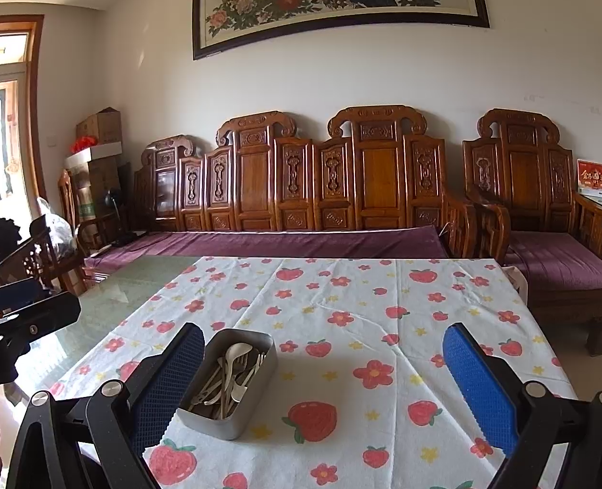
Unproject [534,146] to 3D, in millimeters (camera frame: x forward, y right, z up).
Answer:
(1146, 1232, 532)

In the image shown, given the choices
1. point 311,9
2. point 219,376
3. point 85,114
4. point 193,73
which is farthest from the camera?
point 85,114

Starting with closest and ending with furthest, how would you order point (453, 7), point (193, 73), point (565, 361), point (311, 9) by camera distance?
point (565, 361) → point (453, 7) → point (311, 9) → point (193, 73)

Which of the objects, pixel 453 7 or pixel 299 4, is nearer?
pixel 453 7

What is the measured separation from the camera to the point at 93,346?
58.4cm

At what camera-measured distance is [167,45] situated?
64.00 inches

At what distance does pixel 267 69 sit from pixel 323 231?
101.5cm

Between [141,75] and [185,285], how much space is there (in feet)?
6.222

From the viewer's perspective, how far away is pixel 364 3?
120.0 cm

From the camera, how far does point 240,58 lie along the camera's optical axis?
5.034 ft

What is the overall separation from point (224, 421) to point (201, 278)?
0.611m

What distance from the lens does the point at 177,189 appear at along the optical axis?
187.0 centimetres

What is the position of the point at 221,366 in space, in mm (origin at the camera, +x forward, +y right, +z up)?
(512, -153, -228)

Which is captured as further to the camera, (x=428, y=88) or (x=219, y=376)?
(x=428, y=88)

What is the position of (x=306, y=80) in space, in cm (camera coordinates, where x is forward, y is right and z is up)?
(148.4, 1.6, 92.1)

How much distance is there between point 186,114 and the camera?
5.789 feet

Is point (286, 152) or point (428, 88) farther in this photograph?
point (286, 152)

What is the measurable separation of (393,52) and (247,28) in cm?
88.4

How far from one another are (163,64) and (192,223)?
3.976ft

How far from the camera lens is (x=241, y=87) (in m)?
1.598

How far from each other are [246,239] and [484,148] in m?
1.355

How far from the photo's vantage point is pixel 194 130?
70.34 inches

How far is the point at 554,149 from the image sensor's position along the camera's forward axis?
1.100m
